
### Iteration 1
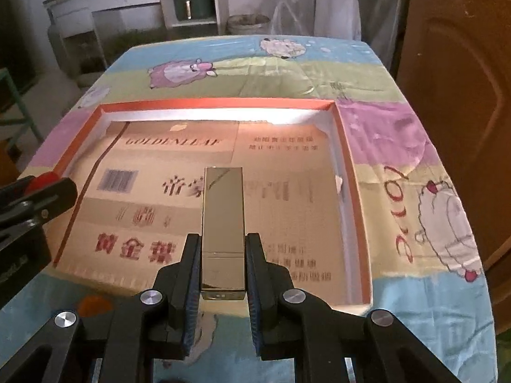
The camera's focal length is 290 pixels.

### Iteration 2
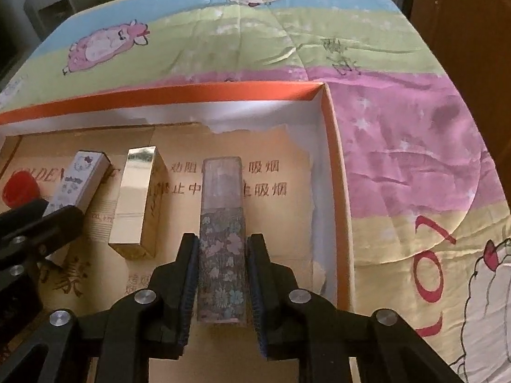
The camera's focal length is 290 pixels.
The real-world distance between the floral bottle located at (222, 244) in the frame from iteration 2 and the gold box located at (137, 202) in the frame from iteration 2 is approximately 4.8 cm.
